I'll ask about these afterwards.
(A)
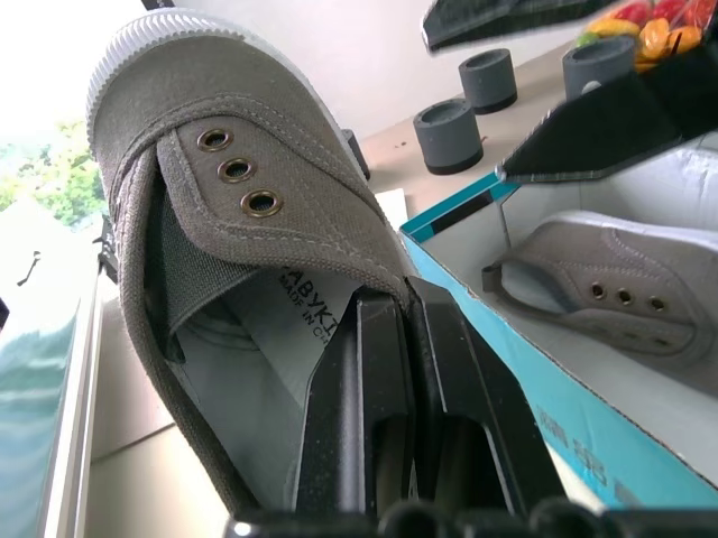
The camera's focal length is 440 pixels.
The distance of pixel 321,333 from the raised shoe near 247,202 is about 3.6 centimetres.
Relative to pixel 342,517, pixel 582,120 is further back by 9.0 centimetres.
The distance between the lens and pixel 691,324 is 17.7 centimetres.
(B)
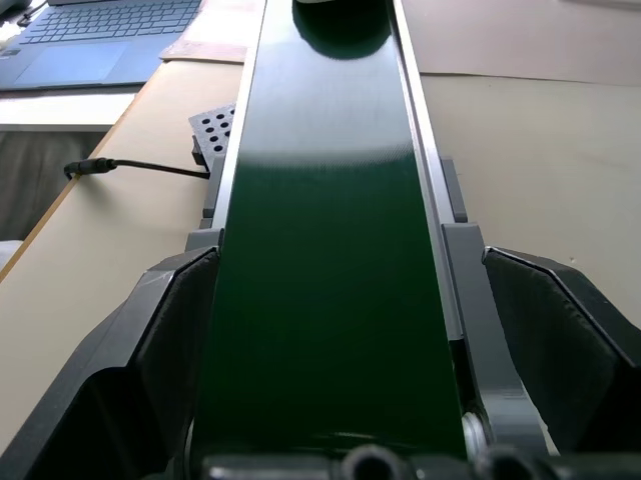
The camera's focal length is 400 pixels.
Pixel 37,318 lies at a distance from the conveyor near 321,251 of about 17.7 centimetres.
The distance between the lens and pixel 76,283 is 23.1 centimetres.
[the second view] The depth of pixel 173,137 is 30.1 centimetres.
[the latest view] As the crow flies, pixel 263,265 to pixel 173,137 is 19.5 centimetres.
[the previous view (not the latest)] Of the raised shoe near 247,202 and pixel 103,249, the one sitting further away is pixel 103,249.
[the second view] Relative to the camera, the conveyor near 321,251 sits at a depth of 15.5 centimetres.
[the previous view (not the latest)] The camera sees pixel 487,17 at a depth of 10.1 centimetres.
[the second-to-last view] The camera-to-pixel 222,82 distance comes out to 10.8 centimetres.
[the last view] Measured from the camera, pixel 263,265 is 15.5 centimetres away.
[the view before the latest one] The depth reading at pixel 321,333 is 10.4 centimetres.
